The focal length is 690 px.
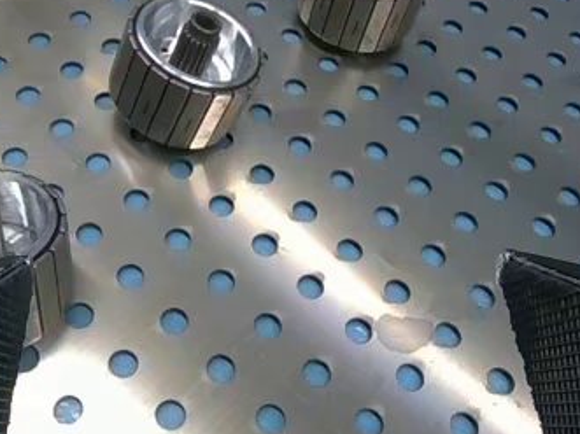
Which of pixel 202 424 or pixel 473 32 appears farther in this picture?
pixel 473 32

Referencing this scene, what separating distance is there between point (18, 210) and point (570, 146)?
17.6 centimetres

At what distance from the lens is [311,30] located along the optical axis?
0.772 ft

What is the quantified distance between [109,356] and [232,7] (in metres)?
0.130

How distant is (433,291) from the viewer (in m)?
0.195

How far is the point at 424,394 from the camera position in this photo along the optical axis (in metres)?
0.178

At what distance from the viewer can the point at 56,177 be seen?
0.184 meters

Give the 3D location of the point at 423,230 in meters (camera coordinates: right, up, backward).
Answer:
(0.037, -0.004, -0.205)

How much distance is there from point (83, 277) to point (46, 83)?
0.217 feet

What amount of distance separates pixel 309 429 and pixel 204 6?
116 millimetres

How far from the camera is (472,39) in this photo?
255 millimetres

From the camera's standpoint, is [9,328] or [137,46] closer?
[9,328]

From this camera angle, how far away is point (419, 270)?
0.647ft

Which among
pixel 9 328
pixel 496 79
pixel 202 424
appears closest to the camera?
pixel 9 328

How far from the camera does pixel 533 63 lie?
255 millimetres

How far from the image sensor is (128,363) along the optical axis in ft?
0.535

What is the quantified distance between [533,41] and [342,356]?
15.0 cm

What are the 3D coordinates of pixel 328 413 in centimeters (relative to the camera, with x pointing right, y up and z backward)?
(0.9, -4.7, -16.9)

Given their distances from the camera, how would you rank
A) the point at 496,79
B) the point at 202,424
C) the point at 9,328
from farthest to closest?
the point at 496,79
the point at 202,424
the point at 9,328

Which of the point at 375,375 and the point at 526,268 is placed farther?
the point at 375,375

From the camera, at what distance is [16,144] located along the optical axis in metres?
0.186

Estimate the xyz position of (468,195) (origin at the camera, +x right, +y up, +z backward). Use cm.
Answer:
(5.2, 0.7, -21.6)
